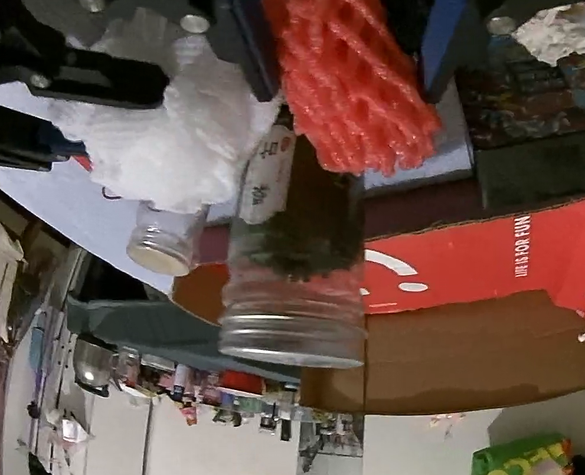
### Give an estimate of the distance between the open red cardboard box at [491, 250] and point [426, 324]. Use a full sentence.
A straight line from the open red cardboard box at [491, 250] to point [426, 324] would be 17.0cm long.

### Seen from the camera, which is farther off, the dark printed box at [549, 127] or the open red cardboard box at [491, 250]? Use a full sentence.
Comparing the dark printed box at [549, 127] with the open red cardboard box at [491, 250], the object at greater depth is the open red cardboard box.

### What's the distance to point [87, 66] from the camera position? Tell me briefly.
Measured from the camera, point [87, 66] is 9.2cm away.

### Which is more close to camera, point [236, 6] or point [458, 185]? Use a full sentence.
Comparing point [236, 6] with point [458, 185], the nearer to the camera is point [236, 6].

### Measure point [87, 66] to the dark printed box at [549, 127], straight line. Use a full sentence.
A string stretched from point [87, 66] to the dark printed box at [549, 127] would measure 15.5cm.

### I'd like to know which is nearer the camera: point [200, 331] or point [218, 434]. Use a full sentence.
Of point [200, 331] and point [218, 434], the shallower in depth is point [200, 331].

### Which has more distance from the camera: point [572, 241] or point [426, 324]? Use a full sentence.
Measured from the camera, the farther of point [426, 324] and point [572, 241] is point [426, 324].

